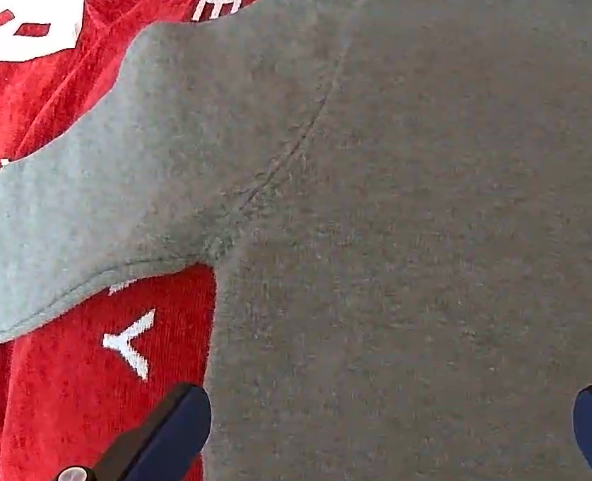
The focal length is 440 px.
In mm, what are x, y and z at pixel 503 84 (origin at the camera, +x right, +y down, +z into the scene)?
(91, -73, 174)

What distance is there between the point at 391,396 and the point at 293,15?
195 millimetres

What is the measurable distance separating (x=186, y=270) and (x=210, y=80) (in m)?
0.095

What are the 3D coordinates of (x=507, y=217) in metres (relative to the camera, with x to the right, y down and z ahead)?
(0.083, -0.010, 0.157)

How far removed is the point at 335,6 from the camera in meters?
0.209

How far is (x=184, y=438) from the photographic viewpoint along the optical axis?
0.096 metres

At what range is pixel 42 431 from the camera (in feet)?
0.708

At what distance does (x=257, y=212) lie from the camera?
0.591 ft

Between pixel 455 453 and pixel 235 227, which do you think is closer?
pixel 455 453

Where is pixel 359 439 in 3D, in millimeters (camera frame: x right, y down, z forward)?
(21, 75, 152)

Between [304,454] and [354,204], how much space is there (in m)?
0.101

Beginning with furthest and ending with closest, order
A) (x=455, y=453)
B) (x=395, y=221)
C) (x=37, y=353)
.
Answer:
(x=37, y=353) > (x=395, y=221) > (x=455, y=453)

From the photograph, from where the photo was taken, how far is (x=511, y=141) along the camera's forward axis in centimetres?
16.5

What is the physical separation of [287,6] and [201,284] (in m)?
0.154

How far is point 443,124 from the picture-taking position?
0.574 ft

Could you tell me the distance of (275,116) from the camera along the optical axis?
19.5 centimetres

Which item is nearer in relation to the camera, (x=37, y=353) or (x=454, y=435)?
(x=454, y=435)

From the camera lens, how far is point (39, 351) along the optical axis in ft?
0.738

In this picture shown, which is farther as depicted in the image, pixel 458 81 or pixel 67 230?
pixel 67 230

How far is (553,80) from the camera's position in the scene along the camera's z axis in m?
0.168

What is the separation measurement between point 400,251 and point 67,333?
18.5cm

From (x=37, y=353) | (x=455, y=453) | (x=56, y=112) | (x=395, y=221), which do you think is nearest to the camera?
(x=455, y=453)

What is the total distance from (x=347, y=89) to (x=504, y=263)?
0.104 metres
